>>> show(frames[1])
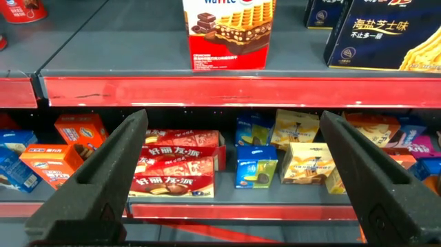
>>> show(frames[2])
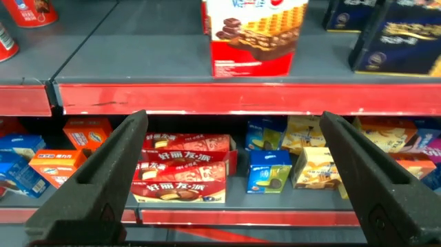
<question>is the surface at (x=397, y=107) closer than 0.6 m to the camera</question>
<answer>yes</answer>
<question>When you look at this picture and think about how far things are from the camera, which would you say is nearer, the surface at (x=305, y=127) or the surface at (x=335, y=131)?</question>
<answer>The closer one is the surface at (x=335, y=131).</answer>
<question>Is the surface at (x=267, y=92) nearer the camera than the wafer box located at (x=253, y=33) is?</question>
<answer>no</answer>
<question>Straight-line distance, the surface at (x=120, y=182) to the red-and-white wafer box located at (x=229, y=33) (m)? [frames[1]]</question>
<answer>0.188 m</answer>
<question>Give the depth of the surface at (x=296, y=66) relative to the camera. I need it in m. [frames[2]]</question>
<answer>The depth is 0.267 m.</answer>
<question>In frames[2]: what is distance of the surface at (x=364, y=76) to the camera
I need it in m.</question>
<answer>Approximately 0.258 m.</answer>
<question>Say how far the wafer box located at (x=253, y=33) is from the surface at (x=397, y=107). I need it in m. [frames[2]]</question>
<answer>It comes to 0.190 m.</answer>
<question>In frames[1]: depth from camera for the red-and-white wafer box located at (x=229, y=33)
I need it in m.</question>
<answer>Roughly 0.229 m from the viewpoint.</answer>
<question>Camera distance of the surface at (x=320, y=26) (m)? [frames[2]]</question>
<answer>Approximately 0.347 m.</answer>
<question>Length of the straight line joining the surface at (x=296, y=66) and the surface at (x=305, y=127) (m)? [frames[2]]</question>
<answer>I'd say 0.317 m.</answer>
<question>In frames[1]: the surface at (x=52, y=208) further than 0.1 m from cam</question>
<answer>no</answer>
